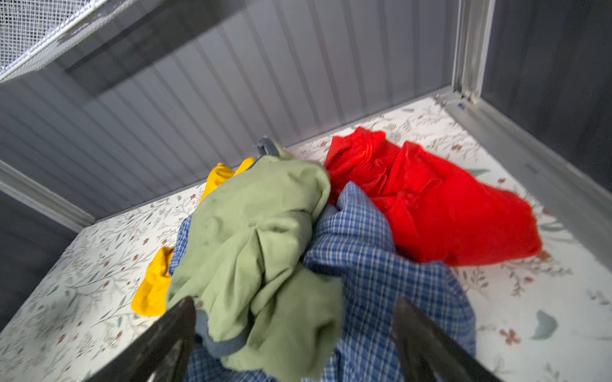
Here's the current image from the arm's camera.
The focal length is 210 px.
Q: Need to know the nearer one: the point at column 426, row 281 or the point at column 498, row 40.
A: point at column 426, row 281
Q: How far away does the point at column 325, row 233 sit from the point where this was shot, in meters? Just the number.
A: 0.207
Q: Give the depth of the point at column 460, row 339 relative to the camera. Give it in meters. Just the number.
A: 0.134
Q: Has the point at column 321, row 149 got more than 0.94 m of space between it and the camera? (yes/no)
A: no
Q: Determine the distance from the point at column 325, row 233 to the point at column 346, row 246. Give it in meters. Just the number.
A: 0.046
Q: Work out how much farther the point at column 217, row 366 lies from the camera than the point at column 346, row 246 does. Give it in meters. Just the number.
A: 0.035
